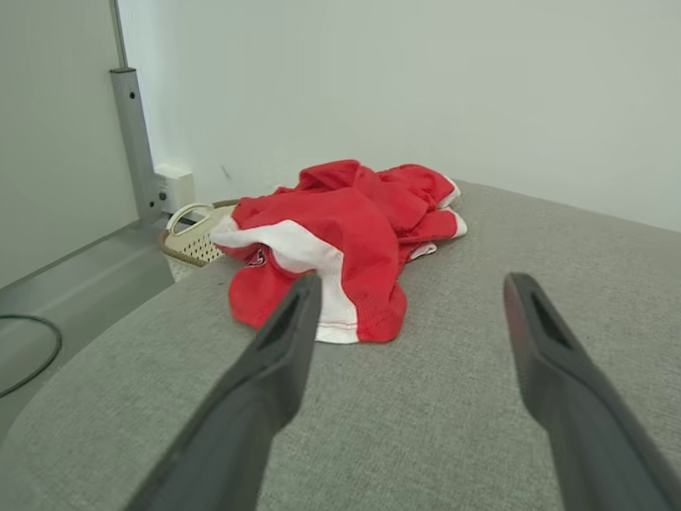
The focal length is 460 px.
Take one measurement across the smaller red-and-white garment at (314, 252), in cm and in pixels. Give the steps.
Real size ≈ 16.1 cm
Opposite edges: (225, 252), (433, 252)
Apparent size = 433 - 225 = 208 px
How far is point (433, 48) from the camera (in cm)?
67.0
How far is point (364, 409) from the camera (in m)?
0.25
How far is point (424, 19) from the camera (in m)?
0.66
